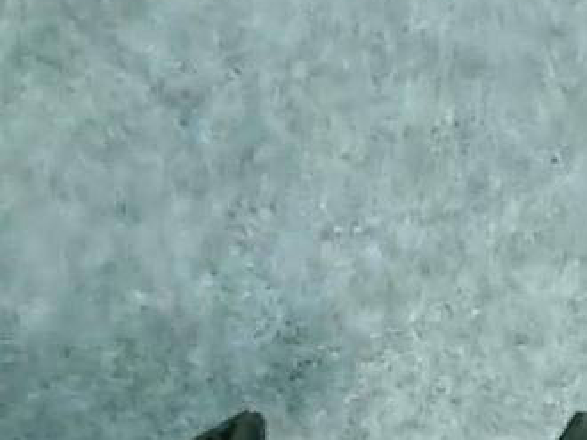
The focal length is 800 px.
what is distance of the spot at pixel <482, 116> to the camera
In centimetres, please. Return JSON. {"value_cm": 17.7}
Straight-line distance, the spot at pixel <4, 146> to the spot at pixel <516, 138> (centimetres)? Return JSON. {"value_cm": 10.9}
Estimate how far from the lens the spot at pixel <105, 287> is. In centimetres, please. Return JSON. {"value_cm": 16.9}
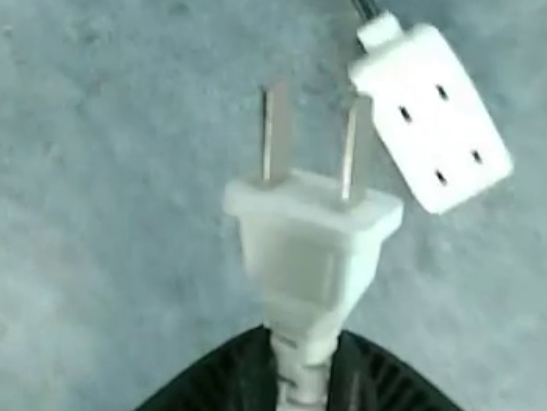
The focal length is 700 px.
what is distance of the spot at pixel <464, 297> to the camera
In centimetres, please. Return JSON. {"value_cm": 23.1}
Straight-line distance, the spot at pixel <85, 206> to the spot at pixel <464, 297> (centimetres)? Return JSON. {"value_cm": 12.5}
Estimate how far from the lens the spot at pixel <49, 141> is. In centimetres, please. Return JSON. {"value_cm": 21.8}
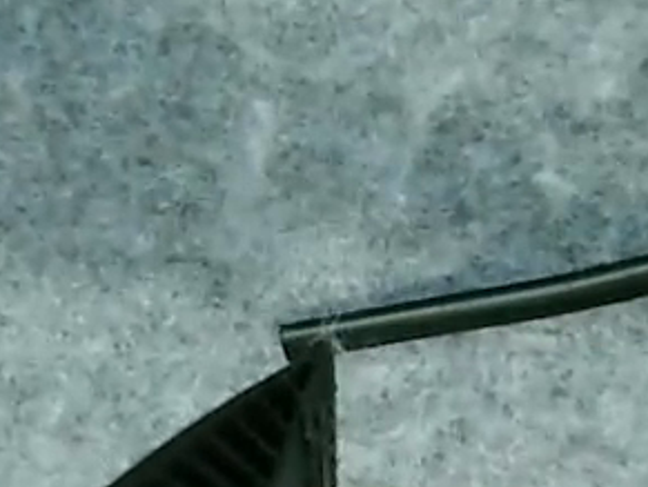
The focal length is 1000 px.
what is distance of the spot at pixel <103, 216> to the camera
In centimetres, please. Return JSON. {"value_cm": 13.4}
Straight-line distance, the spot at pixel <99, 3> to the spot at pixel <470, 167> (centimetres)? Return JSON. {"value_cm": 5.0}
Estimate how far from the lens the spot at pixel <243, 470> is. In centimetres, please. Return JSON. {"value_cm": 10.8}
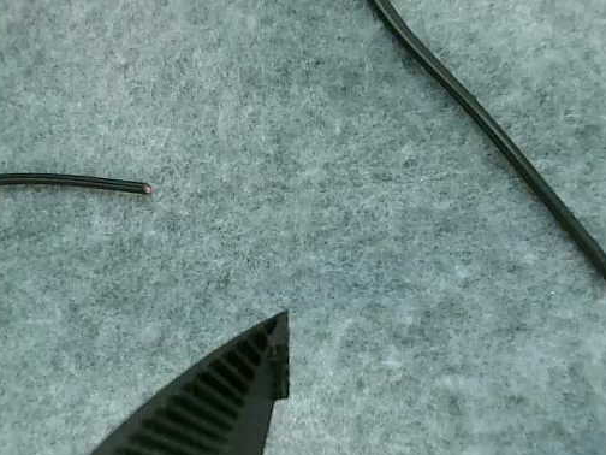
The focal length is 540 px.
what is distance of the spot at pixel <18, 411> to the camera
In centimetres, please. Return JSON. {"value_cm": 18.2}
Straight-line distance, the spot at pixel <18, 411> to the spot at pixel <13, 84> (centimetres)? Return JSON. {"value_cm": 10.9}
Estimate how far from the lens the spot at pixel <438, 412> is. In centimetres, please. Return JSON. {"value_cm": 15.7}
